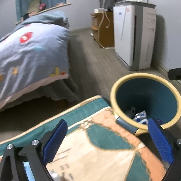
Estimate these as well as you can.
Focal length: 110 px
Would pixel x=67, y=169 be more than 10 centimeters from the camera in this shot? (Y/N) Y
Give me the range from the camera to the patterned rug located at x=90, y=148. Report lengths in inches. Its depth is about 10 inches.
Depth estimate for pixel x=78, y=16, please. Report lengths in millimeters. The camera is 2369 millimeters from pixel x=78, y=16.
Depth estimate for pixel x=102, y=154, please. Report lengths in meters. About 0.24 meters from the camera.
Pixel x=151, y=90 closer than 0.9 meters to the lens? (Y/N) Y
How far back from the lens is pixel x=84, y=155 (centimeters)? About 24 centimeters from the camera.
